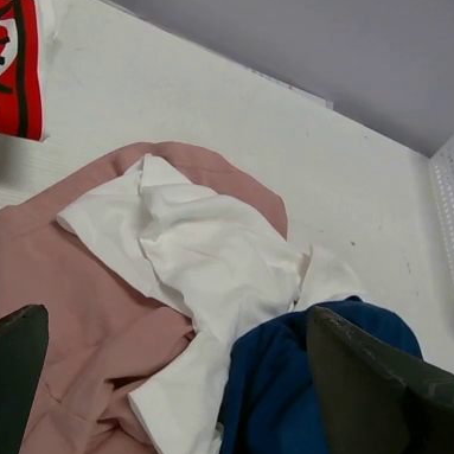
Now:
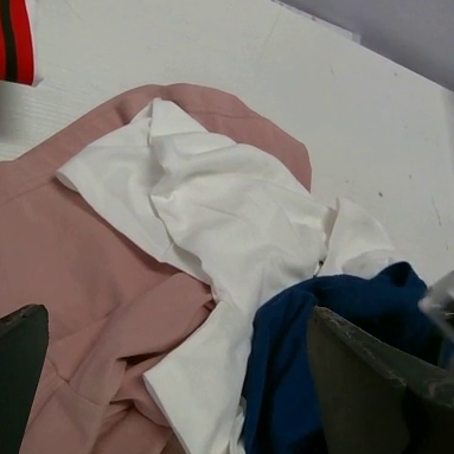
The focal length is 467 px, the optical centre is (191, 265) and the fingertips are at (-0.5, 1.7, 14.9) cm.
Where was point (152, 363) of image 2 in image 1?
[137, 384]
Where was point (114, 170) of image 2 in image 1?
[108, 215]
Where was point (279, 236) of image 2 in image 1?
[256, 277]
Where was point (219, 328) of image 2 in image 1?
[199, 356]
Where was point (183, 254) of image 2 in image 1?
[167, 290]
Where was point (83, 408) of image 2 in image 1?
[73, 424]
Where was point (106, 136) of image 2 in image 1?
[101, 186]
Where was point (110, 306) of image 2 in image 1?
[100, 335]
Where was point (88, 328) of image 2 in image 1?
[80, 354]
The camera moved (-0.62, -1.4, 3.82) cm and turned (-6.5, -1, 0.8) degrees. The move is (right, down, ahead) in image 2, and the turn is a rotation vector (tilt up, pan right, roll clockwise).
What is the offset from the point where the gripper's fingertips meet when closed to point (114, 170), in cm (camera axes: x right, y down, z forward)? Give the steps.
Match in image 1: (108, 215)
Lens distortion: small
With the camera's turn undone = (108, 215) rotated by (6.5, 1, -0.8) degrees = (114, 162)
Parallax in y = 162 - 170 = -8 px, too small to triangulate
Depth by eye ~ 35.9 cm
Right of the camera = (x - centre x) * depth / focal length = (114 - 191) * 35.9 / 467 = -5.9 cm
Down from the camera = (y - centre y) * depth / focal length = (170 - 265) * 35.9 / 467 = -7.3 cm
Offset = (right, down, depth) - fingertips = (-5.9, -7.3, 35.9) - (-0.5, 1.7, 14.9) = (-5.4, -9.0, 21.0) cm
Would the fingertips close on that exact spot? no
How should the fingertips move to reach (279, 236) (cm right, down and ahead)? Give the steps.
Match in image 1: (256, 277)
Lens distortion: small, but the parallax is too slight for a reliable depth
Depth by eye ~ 38.9 cm
Right of the camera = (x - centre x) * depth / focal length = (279 - 191) * 38.9 / 467 = 7.3 cm
Down from the camera = (y - centre y) * depth / focal length = (236 - 265) * 38.9 / 467 = -2.4 cm
Offset = (right, down, depth) - fingertips = (7.3, -2.4, 38.9) - (-0.5, 1.7, 14.9) = (7.8, -4.1, 24.0) cm
Would the fingertips close on that exact spot? no
